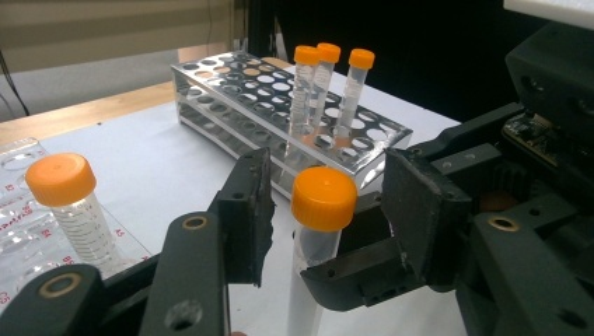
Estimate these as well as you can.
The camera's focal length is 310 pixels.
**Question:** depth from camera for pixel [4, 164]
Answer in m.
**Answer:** Approximately 0.187 m.

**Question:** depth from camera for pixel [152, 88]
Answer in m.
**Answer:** Approximately 0.479 m.

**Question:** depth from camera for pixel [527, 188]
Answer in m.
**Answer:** Approximately 0.120 m.

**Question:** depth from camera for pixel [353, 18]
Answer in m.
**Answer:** Approximately 1.162 m.

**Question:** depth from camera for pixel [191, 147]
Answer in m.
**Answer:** Approximately 0.340 m.

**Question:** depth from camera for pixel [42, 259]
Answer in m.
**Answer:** Approximately 0.142 m.

